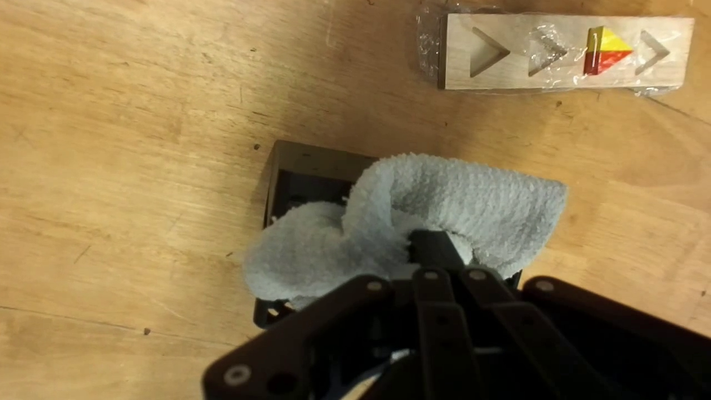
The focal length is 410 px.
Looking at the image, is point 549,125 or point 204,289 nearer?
point 204,289

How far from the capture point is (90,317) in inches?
12.18

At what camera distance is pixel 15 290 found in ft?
0.964

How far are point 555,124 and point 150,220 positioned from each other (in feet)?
1.095

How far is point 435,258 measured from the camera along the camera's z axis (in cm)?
14.2

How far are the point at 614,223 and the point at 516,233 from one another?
272 mm

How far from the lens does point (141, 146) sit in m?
0.287

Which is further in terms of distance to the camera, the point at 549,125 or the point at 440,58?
the point at 549,125

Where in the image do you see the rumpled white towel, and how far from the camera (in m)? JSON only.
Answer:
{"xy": [478, 194], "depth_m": 0.170}

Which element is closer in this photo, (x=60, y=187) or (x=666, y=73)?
(x=60, y=187)

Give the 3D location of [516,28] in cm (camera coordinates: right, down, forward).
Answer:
(11.8, -13.0, 30.3)

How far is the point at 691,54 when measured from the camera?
354 millimetres

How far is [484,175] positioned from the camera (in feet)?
0.561

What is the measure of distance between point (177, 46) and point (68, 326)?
0.732 feet

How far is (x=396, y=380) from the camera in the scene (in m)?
0.087

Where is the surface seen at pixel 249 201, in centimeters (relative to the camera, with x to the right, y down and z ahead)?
(-8.2, 0.0, 31.2)

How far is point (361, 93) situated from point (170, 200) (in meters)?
0.163

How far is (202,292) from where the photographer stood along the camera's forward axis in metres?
0.322
